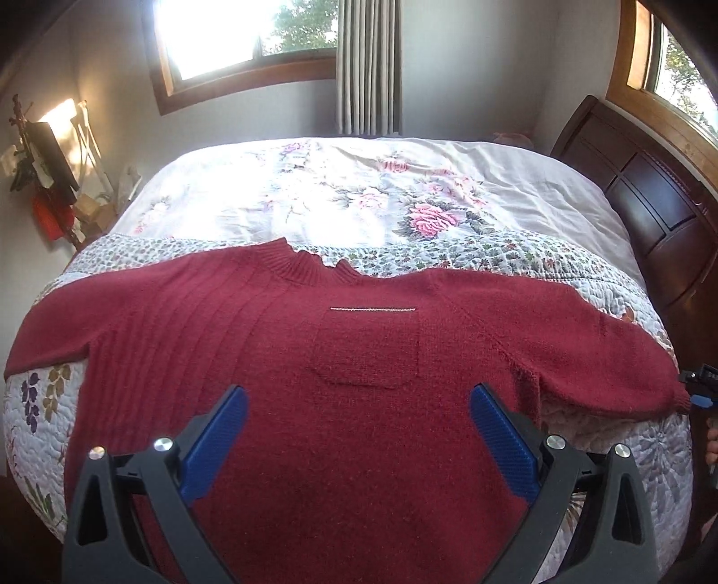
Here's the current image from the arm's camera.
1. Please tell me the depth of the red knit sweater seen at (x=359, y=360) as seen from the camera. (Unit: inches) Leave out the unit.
8.2
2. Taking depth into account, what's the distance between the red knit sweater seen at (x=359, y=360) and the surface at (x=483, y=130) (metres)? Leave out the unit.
1.811
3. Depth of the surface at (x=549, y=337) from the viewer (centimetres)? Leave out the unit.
23.9
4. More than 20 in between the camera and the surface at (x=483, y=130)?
Yes.
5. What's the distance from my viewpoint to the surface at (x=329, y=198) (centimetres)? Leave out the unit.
72.8
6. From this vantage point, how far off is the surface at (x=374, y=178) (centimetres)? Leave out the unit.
79.1
